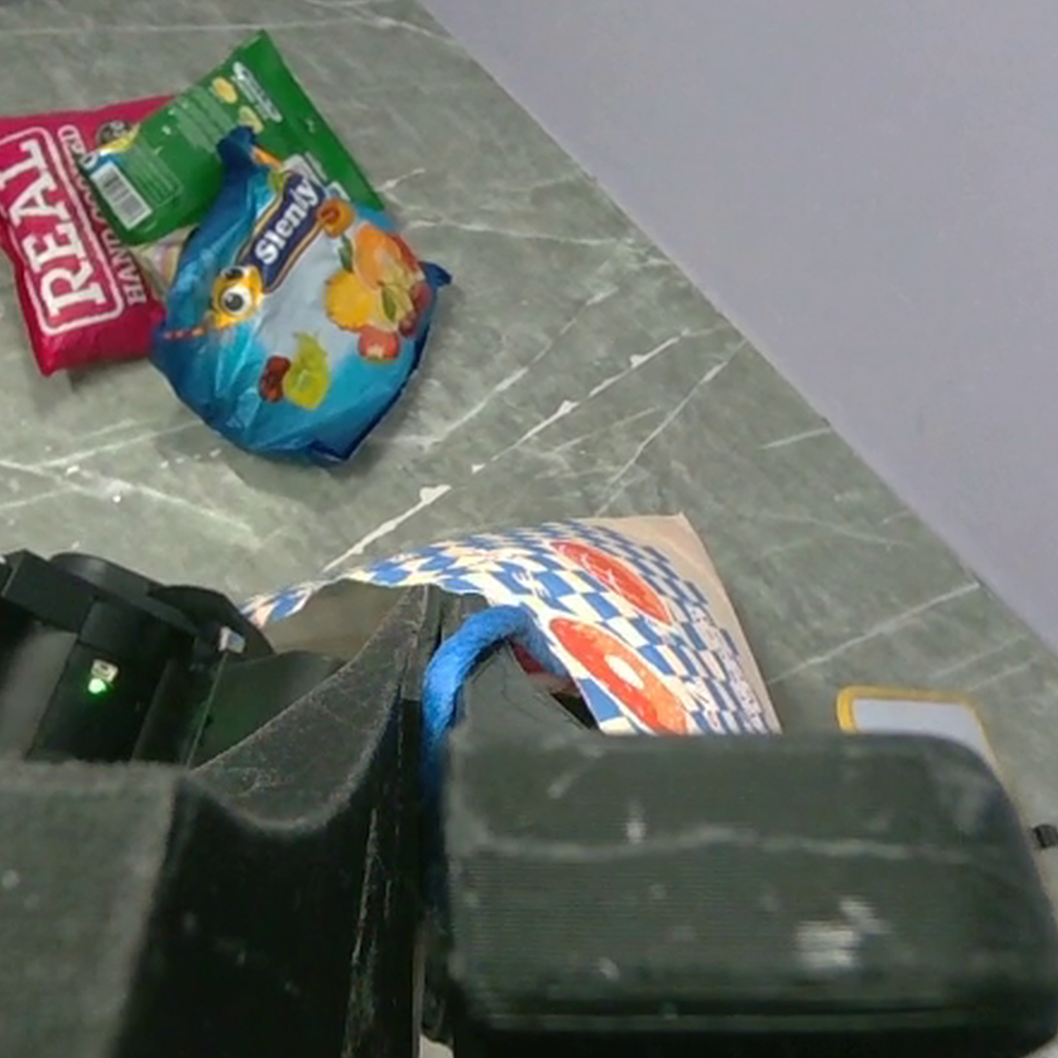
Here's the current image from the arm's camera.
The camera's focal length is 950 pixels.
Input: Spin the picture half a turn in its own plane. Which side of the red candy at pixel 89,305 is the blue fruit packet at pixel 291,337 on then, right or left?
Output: Left.
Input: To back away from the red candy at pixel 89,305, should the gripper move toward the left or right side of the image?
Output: Right.
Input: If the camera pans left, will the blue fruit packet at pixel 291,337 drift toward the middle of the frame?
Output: Yes.
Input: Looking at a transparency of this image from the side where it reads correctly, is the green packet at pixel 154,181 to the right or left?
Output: Left.
